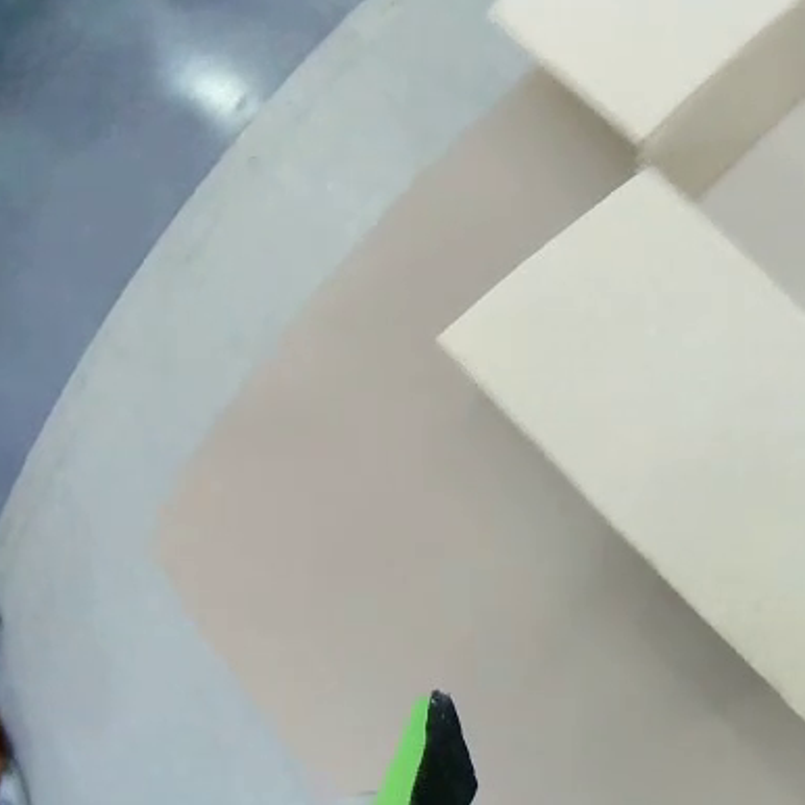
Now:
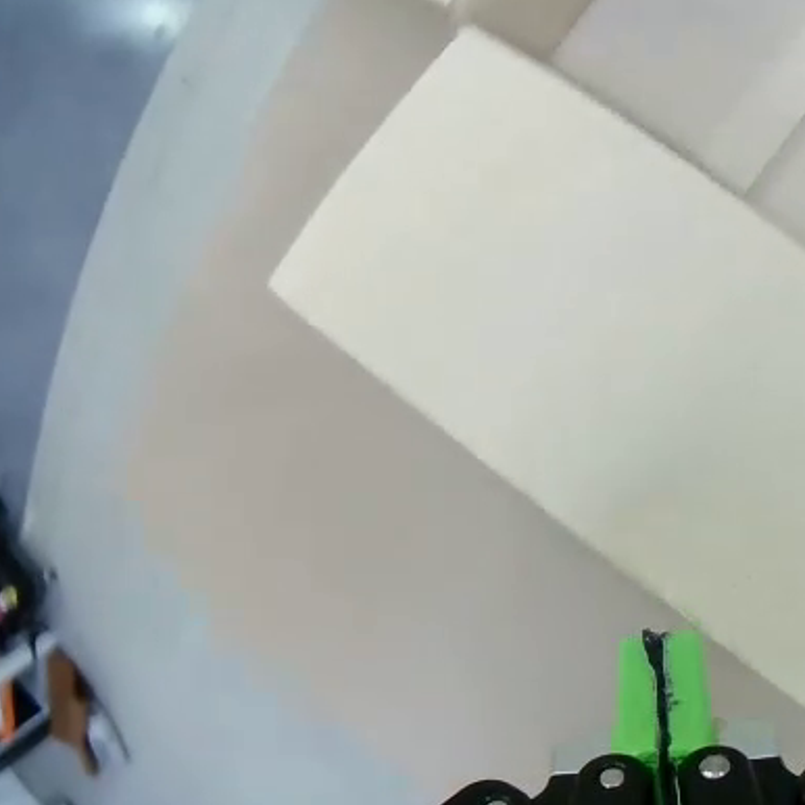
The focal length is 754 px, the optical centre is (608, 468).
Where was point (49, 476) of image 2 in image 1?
[19, 519]
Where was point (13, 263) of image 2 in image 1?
[34, 299]
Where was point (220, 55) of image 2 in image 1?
[285, 153]
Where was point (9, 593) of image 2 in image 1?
out of view
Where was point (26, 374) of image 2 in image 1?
[20, 411]
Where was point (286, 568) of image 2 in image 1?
[321, 633]
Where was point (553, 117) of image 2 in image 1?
[711, 260]
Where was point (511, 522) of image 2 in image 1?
[566, 620]
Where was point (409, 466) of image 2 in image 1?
[476, 553]
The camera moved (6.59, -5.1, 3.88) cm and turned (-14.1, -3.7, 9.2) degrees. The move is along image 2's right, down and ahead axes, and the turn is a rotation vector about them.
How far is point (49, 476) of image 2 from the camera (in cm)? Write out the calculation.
In image 1: (19, 519)
Lens distortion: too large to triangulate
Estimated depth ≈ 183.8 cm
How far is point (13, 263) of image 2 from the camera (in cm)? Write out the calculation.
In image 1: (34, 299)
Lens distortion: too large to triangulate
Estimated depth ≈ 164.8 cm
